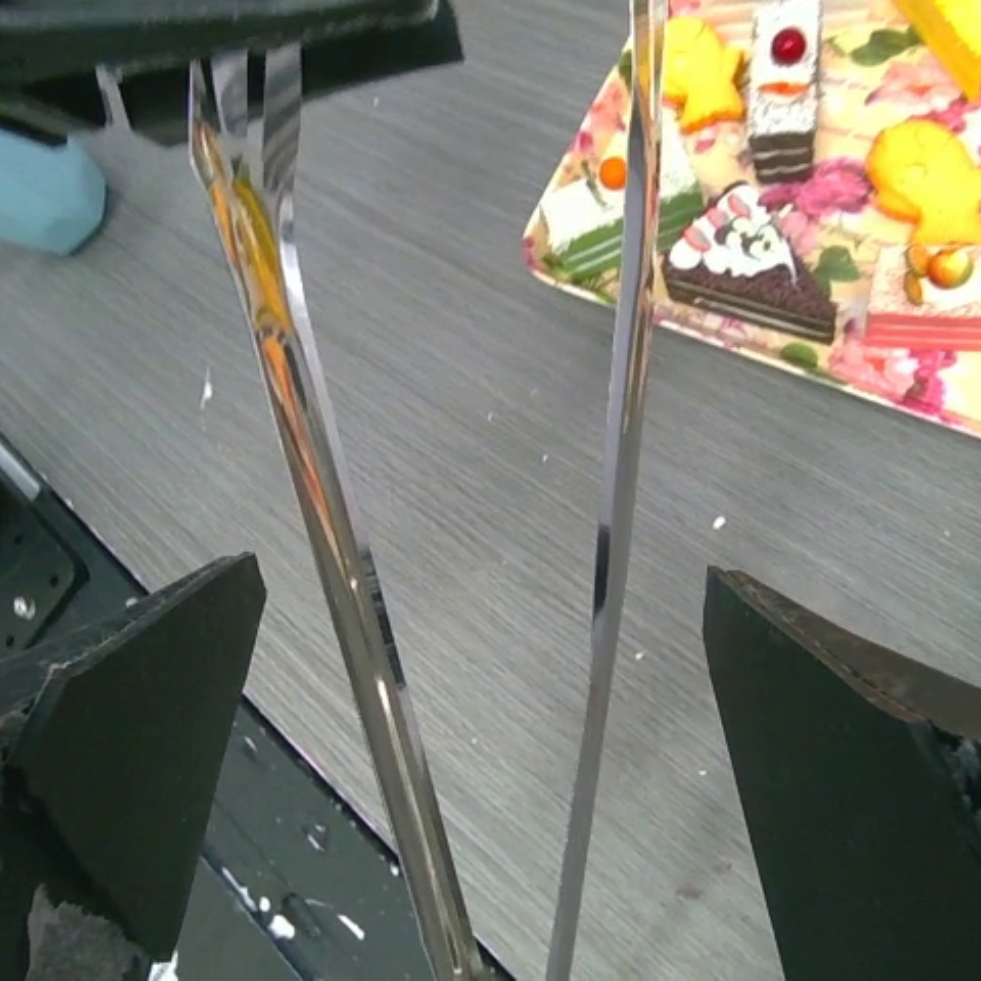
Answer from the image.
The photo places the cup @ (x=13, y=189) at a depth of 44.0 cm.
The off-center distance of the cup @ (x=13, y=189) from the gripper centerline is 26.4 cm to the left.
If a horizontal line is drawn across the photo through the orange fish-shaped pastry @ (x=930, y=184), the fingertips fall below it.
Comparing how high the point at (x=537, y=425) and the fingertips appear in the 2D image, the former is higher.
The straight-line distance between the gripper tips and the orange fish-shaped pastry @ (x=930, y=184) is 26.9 cm.
